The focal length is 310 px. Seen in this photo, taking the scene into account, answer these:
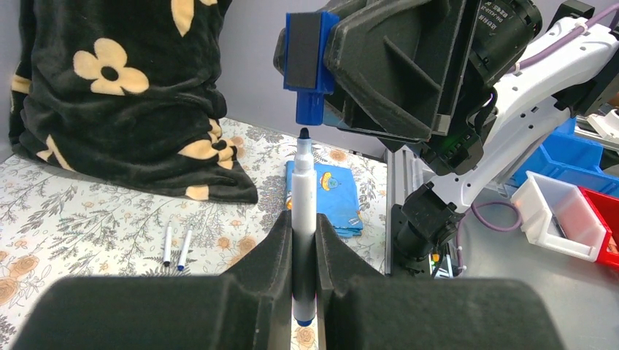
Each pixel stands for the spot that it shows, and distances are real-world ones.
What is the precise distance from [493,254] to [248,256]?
2.215 feet

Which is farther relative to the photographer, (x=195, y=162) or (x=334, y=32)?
(x=195, y=162)

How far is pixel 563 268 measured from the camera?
2.106 ft

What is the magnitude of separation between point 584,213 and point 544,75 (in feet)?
1.740

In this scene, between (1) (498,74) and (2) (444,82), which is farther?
(1) (498,74)

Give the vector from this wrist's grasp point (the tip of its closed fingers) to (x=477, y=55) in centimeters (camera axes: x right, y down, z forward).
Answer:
(11.9, -10.5, 6.9)

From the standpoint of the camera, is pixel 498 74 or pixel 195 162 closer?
pixel 498 74

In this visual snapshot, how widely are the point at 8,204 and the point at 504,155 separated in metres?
0.758

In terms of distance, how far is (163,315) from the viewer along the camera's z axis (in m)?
0.031

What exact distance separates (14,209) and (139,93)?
266 millimetres

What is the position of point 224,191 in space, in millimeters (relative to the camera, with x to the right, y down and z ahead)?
(-163, 25, 590)

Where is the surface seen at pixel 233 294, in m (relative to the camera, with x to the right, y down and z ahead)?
(-0.008, 0.012, 0.033)

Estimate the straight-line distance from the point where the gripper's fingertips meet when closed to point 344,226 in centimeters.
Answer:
44.2

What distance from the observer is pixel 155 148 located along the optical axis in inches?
21.96

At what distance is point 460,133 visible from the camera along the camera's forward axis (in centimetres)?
27.0

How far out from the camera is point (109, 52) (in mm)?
487

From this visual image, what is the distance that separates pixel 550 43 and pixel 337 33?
1.183 ft

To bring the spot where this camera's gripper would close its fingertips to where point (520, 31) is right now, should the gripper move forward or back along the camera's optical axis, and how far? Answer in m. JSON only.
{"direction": "forward", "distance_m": 0.065}

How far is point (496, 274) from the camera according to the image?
0.595 m

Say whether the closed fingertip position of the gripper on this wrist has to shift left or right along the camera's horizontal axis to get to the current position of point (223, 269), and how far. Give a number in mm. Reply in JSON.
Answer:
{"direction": "left", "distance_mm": 136}

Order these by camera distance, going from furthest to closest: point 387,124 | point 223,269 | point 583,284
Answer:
point 583,284 → point 223,269 → point 387,124

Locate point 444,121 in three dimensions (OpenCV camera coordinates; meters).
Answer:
(0.067, -0.029, 0.158)

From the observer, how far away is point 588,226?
0.649 meters

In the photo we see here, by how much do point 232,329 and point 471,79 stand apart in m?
0.259

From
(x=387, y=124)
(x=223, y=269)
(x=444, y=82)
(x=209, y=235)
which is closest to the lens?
(x=387, y=124)

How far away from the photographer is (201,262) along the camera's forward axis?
492 mm

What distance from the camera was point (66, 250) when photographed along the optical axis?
0.461 meters
